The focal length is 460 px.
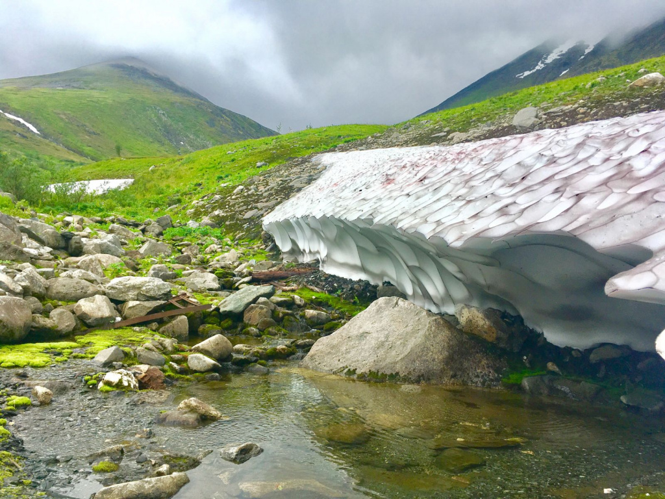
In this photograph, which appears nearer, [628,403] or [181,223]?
[628,403]

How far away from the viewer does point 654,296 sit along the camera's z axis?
2736mm

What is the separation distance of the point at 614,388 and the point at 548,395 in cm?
63

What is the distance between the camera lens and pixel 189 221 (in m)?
17.2

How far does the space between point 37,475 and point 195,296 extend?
5375mm

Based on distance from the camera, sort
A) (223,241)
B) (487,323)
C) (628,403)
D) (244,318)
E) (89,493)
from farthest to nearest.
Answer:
(223,241) > (244,318) > (487,323) > (628,403) > (89,493)

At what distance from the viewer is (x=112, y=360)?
204 inches

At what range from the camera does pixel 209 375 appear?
5363mm

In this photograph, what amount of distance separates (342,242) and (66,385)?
5413mm

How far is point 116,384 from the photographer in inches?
182

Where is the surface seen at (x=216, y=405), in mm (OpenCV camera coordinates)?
(-1130, 1517, 4508)

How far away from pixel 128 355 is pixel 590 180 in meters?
5.26

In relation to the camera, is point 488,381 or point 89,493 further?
point 488,381

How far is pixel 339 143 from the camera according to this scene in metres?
29.7

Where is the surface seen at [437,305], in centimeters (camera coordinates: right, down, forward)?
(149, 79, 659)

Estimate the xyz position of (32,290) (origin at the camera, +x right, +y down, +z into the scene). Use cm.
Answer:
(-398, 55, 613)

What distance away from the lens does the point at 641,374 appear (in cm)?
471

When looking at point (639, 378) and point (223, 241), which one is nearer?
point (639, 378)

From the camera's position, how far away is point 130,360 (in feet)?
17.5

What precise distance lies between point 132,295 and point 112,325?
0.68m

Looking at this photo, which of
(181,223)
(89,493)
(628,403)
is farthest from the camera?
(181,223)

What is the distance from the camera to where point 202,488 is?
2947mm

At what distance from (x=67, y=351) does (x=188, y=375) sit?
4.62 ft
